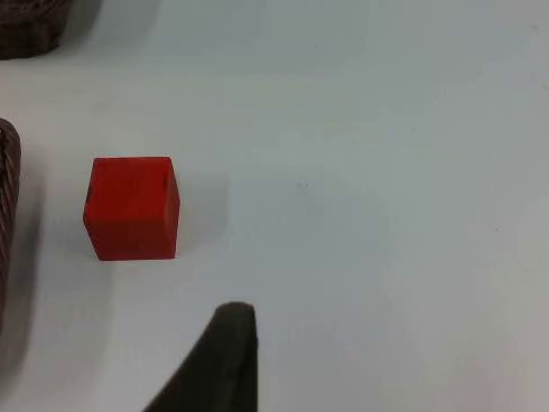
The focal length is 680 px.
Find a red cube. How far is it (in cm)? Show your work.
Pixel: (132, 208)
Edge pixels: (131, 157), (131, 260)
Apparent size = 260 − 157 = 103 px
Actual size ≈ 6.7 cm
Depth = focal length × actual size / apparent size = 680 × 6.7 / 103 = 44.2 cm
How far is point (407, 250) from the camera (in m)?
0.45
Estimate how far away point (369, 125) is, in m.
0.52
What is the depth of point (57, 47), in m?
0.58
